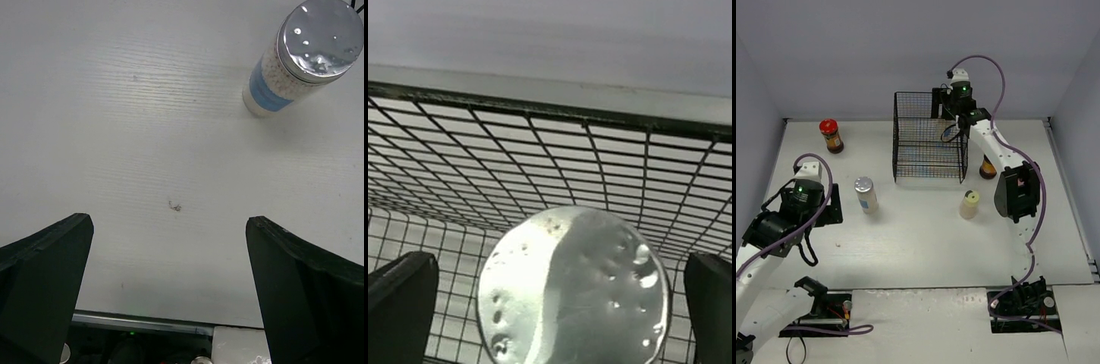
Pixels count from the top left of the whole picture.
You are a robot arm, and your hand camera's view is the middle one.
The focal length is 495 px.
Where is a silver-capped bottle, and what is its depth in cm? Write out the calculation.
Location: (573, 303)
Edges: (477, 305), (669, 305)
Size in the image = 669 - 477 = 192 px
Physical size ≈ 5.5 cm
Depth = focal length · physical size / size in the image = 495 · 5.5 / 192 = 14.2 cm
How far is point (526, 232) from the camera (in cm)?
14.6
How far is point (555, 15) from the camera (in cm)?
29.3
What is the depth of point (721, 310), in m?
0.12
